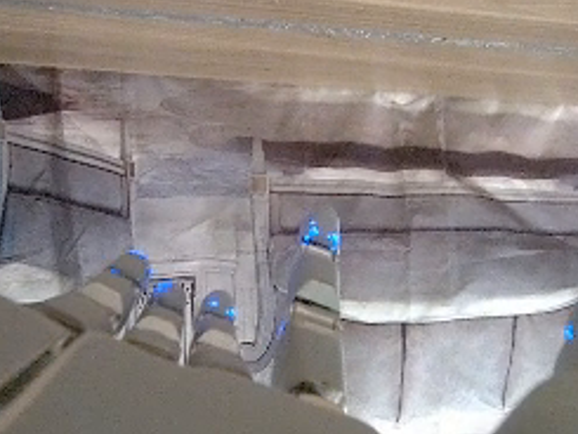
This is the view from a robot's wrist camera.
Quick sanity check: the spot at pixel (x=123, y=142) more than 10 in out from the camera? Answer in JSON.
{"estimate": true}
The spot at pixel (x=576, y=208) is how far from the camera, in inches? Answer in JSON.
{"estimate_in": 33.3}
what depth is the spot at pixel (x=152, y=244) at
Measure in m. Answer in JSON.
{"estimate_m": 0.715}
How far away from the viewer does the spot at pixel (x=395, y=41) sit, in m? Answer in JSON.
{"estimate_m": 0.523}
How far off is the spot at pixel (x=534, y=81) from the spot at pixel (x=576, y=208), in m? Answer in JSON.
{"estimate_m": 0.268}
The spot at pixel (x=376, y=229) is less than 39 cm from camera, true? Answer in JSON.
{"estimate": false}
